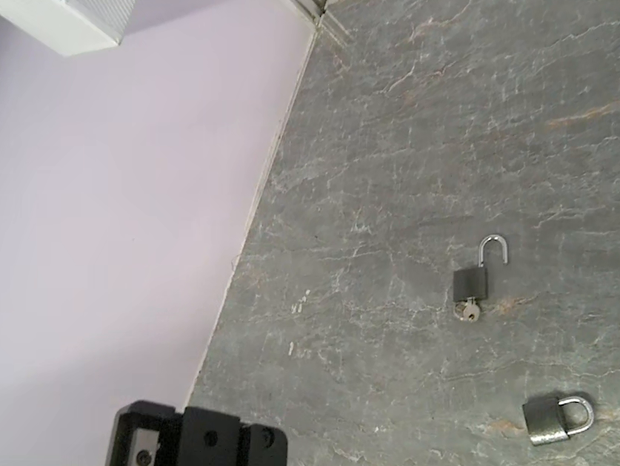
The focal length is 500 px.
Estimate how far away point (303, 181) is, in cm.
69.5
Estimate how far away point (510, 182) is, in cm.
48.7
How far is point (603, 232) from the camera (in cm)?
41.8
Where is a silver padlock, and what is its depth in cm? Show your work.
Pixel: (546, 425)
Edges: (525, 423), (594, 410)
Span in pixels = sqrt((594 - 525)^2 + (423 - 410)^2) = 70 px
True span: about 5.2 cm
Depth = focal length * true span / span in pixels = 500 * 5.2 / 70 = 37.1 cm
